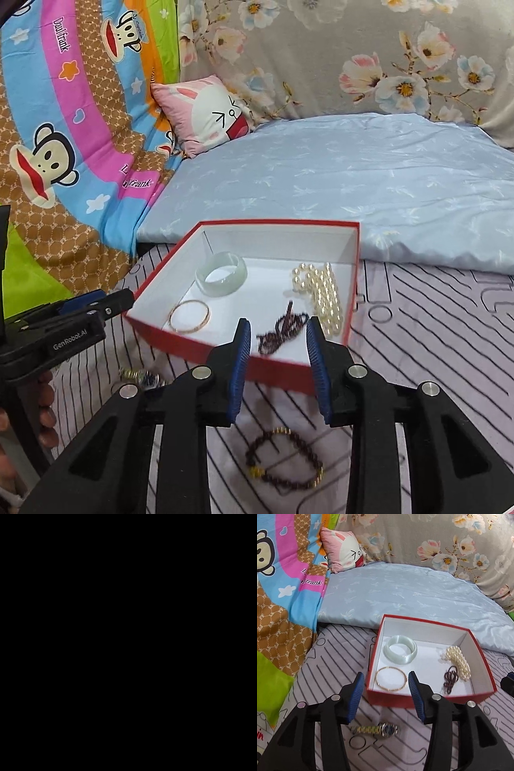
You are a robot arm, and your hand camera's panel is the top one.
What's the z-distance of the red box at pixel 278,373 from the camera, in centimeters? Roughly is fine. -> 17 cm
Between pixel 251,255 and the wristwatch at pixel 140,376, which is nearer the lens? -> the wristwatch at pixel 140,376
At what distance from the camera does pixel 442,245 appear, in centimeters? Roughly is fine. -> 25 cm
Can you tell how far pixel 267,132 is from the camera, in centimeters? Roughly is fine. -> 88 cm
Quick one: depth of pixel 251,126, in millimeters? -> 1004 mm
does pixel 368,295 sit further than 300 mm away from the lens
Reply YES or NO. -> NO
